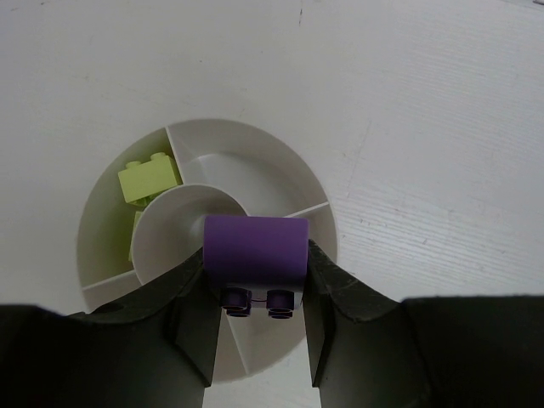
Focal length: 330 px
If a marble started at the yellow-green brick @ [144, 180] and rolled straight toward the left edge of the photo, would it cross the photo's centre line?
no
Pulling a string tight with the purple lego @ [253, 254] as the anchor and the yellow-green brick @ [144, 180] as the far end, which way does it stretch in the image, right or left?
left
